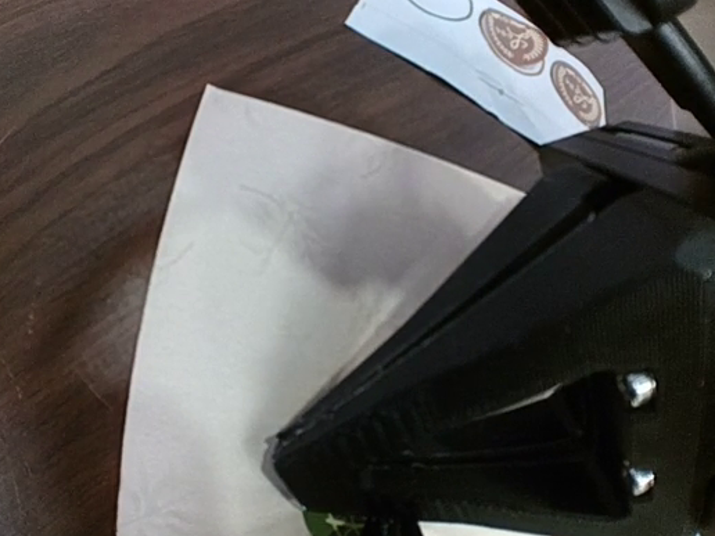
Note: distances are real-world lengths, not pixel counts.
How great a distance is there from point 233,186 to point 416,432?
66mm

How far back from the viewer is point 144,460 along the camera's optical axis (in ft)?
0.261

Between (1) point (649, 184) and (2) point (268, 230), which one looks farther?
(2) point (268, 230)

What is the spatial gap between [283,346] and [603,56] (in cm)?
21.6

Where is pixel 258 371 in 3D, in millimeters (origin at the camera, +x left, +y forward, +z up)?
(21, 94, -21)

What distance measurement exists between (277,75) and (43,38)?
0.064 meters

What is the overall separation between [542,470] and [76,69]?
5.33 inches

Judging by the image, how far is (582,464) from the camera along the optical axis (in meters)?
0.077

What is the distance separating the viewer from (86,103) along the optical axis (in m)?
0.092

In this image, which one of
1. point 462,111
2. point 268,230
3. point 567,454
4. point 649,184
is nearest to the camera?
point 649,184

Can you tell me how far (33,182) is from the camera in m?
0.083

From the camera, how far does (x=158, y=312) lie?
89 millimetres

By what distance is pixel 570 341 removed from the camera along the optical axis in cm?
5.3

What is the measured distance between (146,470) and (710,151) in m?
0.120

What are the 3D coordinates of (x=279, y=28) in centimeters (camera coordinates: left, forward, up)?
(2.3, 11.9, 6.8)

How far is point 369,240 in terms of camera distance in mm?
113

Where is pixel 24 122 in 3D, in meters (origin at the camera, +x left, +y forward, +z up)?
(0.076, 0.085, 0.034)

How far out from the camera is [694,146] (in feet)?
0.226

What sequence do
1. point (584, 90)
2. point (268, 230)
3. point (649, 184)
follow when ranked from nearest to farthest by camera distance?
point (649, 184) < point (268, 230) < point (584, 90)

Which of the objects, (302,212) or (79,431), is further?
(302,212)

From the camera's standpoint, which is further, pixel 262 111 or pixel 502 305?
pixel 262 111

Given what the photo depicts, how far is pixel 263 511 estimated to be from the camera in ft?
0.281
